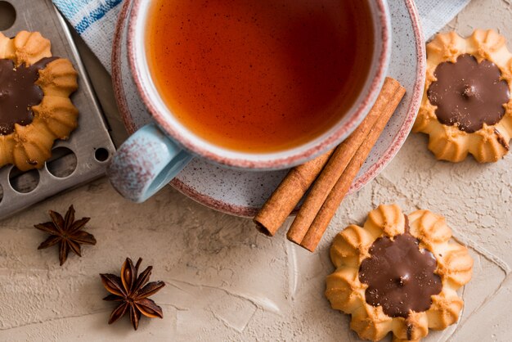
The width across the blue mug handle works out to 21 millimetres.
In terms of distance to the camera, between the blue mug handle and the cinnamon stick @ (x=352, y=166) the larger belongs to the cinnamon stick.
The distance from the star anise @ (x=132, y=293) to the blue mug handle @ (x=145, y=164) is 117 millimetres.
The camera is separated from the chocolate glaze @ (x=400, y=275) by 394 millimetres.
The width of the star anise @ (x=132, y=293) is 27 millimetres.
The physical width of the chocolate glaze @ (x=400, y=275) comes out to 34 millimetres.
